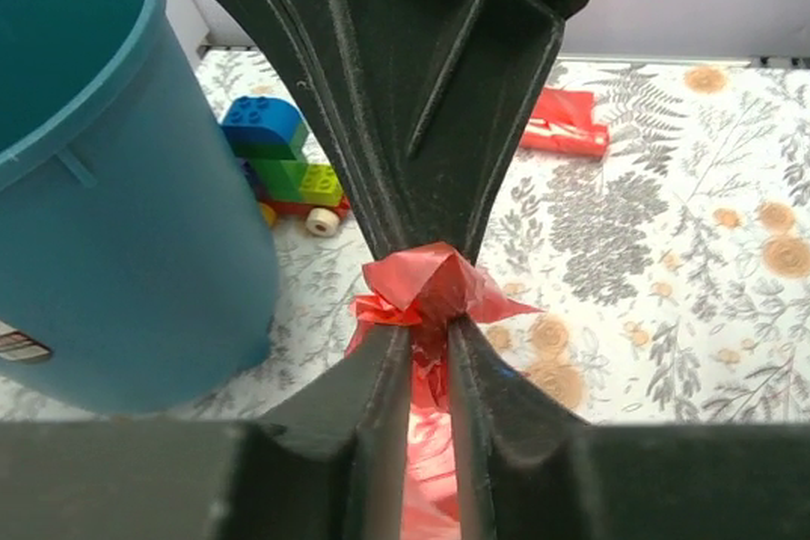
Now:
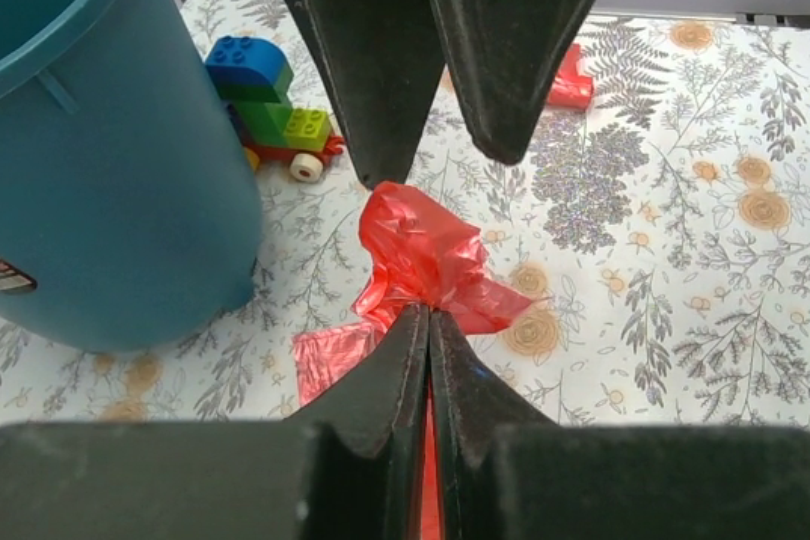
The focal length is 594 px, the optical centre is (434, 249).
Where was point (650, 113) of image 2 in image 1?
[668, 160]
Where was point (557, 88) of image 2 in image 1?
[570, 137]
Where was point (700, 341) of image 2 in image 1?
[730, 397]
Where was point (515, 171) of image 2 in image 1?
[532, 221]
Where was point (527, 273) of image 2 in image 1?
[547, 327]
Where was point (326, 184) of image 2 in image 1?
[342, 238]
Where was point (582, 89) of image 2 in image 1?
[598, 138]
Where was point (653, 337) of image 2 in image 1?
[681, 392]
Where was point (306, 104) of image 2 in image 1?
[322, 159]
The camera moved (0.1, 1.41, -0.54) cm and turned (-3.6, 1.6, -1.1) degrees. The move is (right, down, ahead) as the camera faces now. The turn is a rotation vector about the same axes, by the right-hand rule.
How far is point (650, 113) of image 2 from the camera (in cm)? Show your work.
Match in image 1: (668, 160)
Lens distortion: small
Corrected for the turn = (668, 160) rotated by (3.6, -1.6, 1.1) degrees = (654, 127)
Parallax in y = 127 - 113 = 14 px
Pixels from centre = 127 - 249 = -122 px
Depth = (focal length * move down - pixels from centre * move ahead) / parallax = (594 * 1.41 - (-122) * (-0.54)) / 14 = (837.54 - 65.88) / 14 = 771.66 / 14 = 55.1 cm
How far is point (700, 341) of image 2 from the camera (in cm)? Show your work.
Match in image 1: (730, 397)
Lens distortion: small
Corrected for the turn = (730, 397) rotated by (3.6, -1.6, 1.1) degrees = (703, 362)
Parallax in y = 362 - 341 = 21 px
Pixels from centre = 362 - 249 = 113 px
Depth = (focal length * move down - pixels from centre * move ahead) / parallax = (594 * 1.41 - 113 * (-0.54)) / 21 = (837.54 - (-61.02)) / 21 = 898.56 / 21 = 42.8 cm
